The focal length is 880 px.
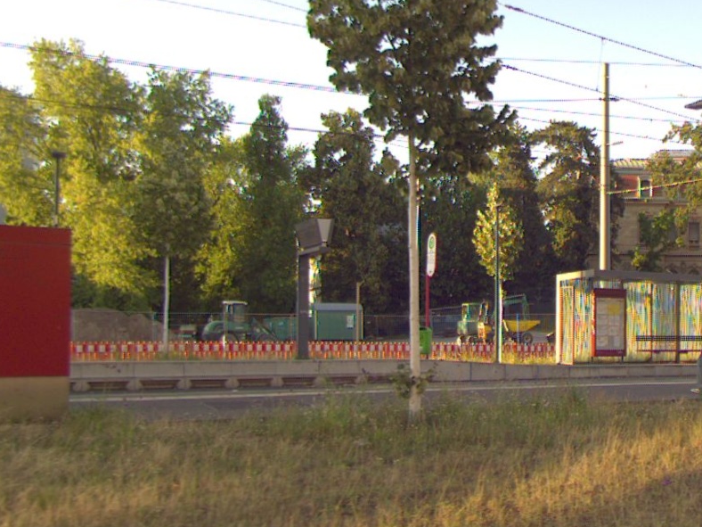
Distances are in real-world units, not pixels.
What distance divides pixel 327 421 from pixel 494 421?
181 centimetres

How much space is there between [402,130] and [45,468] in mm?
4940

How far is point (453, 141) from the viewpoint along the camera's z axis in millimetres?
9942

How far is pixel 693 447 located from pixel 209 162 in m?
63.3

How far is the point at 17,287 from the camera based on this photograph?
9.78 metres

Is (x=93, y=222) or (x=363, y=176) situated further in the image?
(x=363, y=176)

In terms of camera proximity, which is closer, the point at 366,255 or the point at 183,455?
the point at 183,455

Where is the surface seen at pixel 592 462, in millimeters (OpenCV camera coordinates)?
(2184, 1732, 7655)

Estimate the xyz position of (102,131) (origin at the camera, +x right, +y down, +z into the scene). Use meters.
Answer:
(-17.46, -8.99, 67.71)

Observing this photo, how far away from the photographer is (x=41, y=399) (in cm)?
982

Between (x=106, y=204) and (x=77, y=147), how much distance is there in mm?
8746

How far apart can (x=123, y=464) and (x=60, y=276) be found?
3016 mm

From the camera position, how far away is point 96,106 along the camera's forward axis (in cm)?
6665

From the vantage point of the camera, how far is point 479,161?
957 cm

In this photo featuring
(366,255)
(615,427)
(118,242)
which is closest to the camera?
(615,427)

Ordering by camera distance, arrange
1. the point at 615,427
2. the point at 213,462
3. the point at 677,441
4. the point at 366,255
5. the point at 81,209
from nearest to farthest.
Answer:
1. the point at 213,462
2. the point at 677,441
3. the point at 615,427
4. the point at 81,209
5. the point at 366,255

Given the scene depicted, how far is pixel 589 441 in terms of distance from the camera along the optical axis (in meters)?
8.70

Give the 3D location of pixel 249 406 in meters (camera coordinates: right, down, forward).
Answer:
(-1.12, 1.57, 10.23)

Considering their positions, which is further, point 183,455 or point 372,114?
point 372,114

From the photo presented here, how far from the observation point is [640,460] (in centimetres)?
783

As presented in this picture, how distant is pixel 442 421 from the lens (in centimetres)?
918

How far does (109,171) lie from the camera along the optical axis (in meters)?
65.1

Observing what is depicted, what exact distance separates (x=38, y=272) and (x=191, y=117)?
58.9m
